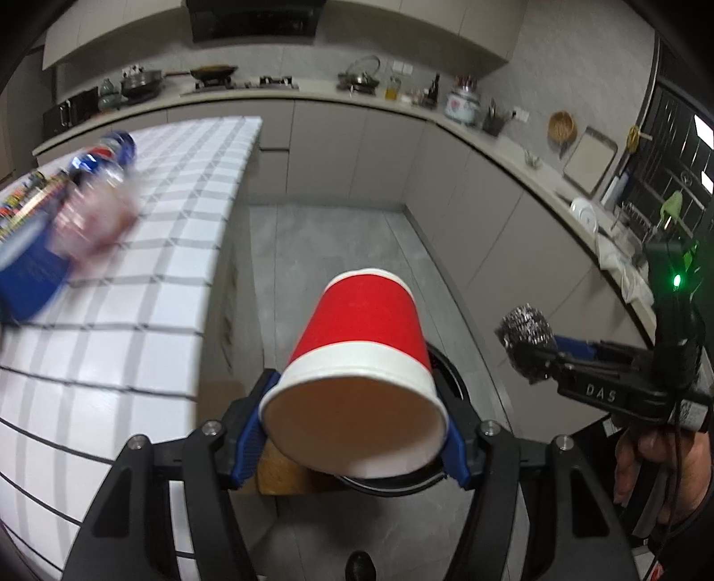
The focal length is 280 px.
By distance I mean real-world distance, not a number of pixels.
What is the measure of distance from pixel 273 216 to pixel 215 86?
3.256 feet

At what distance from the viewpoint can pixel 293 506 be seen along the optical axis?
2.379 ft

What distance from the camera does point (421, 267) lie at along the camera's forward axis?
1.622 meters

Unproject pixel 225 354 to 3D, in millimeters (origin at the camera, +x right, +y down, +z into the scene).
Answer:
(-162, 64, 329)

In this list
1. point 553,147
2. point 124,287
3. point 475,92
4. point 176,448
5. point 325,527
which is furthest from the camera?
point 475,92

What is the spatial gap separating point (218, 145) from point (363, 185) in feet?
5.173

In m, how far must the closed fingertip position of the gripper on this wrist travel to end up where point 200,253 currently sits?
0.135

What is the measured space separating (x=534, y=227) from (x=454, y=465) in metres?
1.112

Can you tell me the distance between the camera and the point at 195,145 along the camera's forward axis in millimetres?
311

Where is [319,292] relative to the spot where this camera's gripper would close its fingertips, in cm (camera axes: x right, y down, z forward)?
(-14.6, -9.7, 121.1)

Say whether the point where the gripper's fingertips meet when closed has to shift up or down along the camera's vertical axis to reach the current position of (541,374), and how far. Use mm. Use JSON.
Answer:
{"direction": "down", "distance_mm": 21}

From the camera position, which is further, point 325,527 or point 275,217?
point 275,217

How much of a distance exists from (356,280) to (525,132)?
1.997 m

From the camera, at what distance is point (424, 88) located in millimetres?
1635

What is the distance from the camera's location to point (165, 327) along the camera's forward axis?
5.13 inches

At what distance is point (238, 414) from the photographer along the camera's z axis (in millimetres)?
81

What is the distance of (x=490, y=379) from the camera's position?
1.187 meters

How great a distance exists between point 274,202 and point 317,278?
29.32 inches

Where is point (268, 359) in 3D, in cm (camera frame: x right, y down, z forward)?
(-32.6, 21.9, 106.7)

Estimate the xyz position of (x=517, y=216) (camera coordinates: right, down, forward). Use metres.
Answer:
(0.704, -0.367, 0.939)

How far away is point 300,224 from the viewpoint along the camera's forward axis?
167.4 centimetres

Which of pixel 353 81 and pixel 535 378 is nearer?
pixel 535 378

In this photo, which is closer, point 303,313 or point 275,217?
point 303,313

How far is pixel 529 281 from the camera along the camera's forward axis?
924 millimetres

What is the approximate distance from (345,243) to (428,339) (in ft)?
2.503

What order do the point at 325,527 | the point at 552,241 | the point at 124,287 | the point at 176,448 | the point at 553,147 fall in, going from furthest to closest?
the point at 553,147
the point at 552,241
the point at 325,527
the point at 124,287
the point at 176,448

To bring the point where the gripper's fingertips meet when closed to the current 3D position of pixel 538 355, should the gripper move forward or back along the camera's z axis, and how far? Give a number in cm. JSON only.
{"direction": "forward", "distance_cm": 3.8}
